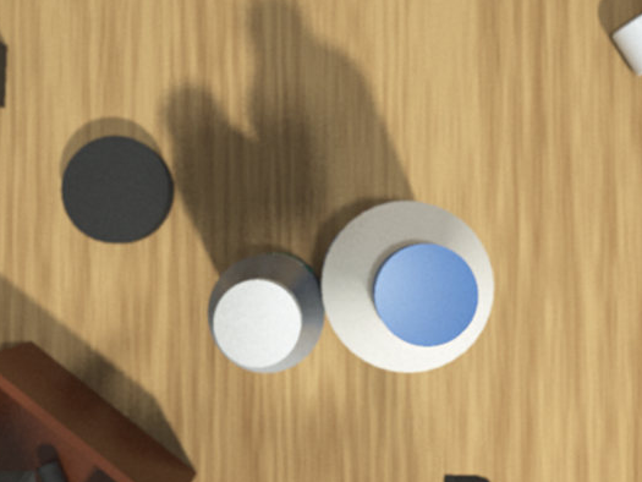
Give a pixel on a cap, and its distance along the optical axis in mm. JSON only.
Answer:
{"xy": [118, 190], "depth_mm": 293}

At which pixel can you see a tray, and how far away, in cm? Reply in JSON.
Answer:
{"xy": [23, 442], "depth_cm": 30.3}

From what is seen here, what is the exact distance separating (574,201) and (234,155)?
0.177m

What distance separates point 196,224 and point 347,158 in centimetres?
8.6

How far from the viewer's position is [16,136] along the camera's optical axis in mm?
307

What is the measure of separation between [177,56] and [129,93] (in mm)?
32

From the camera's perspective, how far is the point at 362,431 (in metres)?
0.304

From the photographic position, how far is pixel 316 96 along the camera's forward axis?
0.306 meters

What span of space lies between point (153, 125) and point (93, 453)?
16.3 cm

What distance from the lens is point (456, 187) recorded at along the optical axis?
305 mm

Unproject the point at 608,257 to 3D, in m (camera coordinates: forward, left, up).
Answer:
(0.304, -0.147, -0.008)

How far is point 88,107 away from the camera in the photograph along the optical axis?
0.307m

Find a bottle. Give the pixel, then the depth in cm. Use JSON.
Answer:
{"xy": [267, 312], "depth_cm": 20.3}

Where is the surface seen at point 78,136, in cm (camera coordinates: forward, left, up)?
(30.7, 12.8, 5.5)

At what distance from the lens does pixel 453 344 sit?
20.1cm

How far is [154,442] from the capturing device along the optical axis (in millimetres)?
302

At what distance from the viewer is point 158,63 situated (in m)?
0.307
